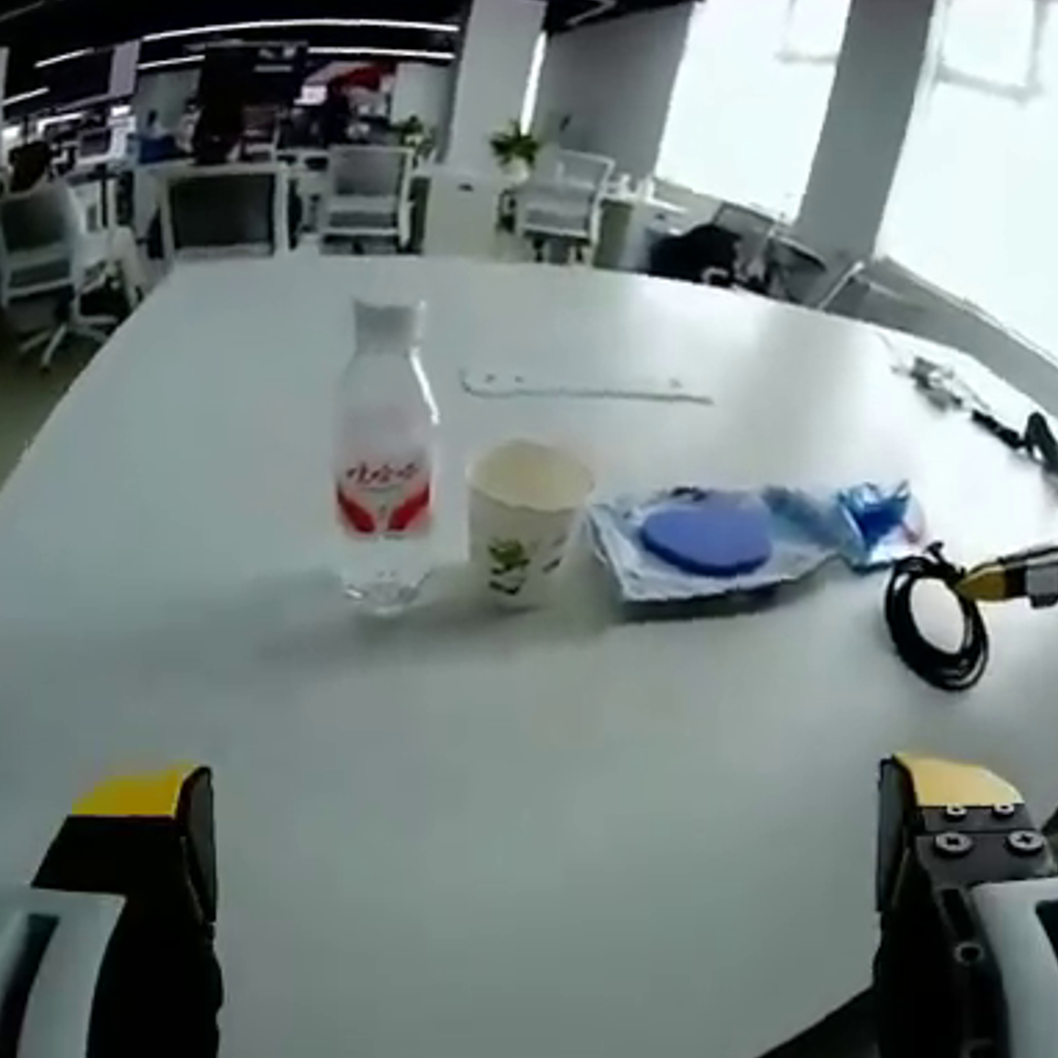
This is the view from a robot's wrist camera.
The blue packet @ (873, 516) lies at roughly 46 cm from the camera.
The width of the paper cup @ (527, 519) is 6 cm.
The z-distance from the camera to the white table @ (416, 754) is 26 cm.
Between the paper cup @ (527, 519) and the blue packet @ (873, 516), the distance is 35 cm.
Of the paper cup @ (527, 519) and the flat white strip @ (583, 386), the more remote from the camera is the flat white strip.
